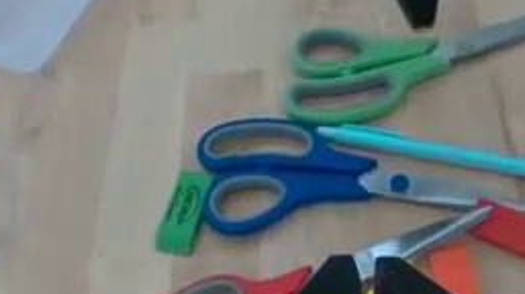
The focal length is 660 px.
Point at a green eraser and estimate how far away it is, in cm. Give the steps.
Position in the image: (182, 215)
Edges: (169, 253), (201, 169)
Apparent size = √((201 − 169)² + (253 − 169)²) = 90 px
Actual size ≈ 5.1 cm
Distance from the camera = focal length × actual size ÷ apparent size = 660 × 5.1 ÷ 90 = 37.4 cm
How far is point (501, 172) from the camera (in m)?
0.358
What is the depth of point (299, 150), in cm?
38.4
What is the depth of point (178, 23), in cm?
45.5
